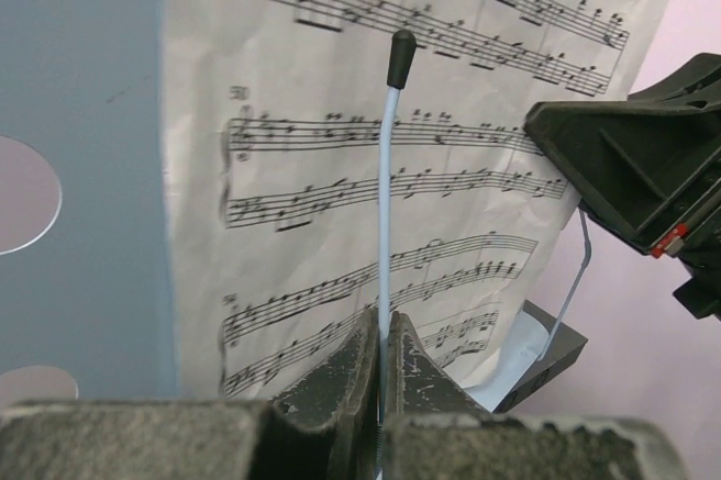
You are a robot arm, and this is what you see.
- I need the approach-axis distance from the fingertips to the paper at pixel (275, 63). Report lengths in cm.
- 3.7 cm
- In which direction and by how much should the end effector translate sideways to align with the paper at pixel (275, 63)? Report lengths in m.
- 0.029 m to the left
